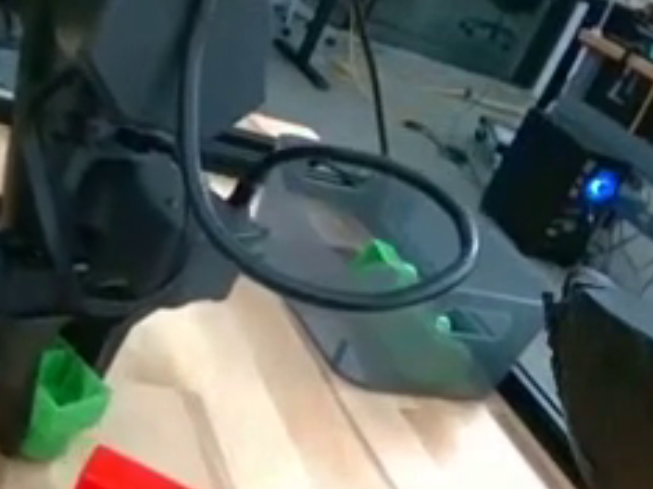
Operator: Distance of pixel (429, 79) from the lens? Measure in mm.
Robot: 5651
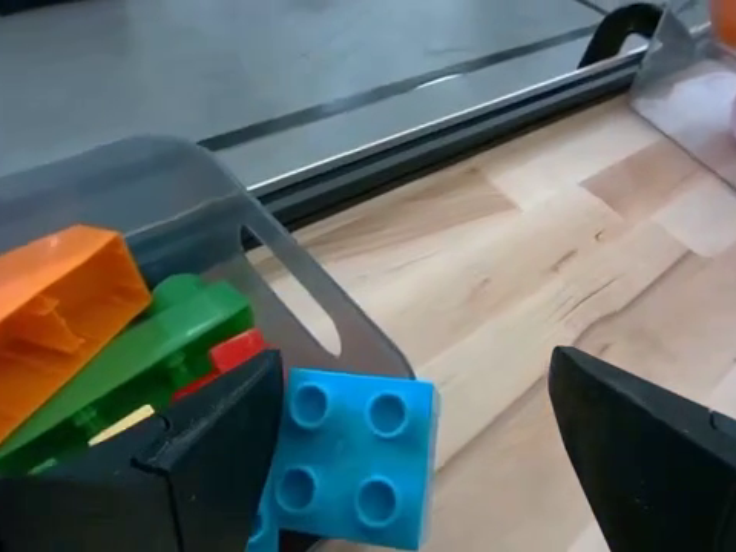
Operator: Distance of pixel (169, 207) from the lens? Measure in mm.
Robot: 183
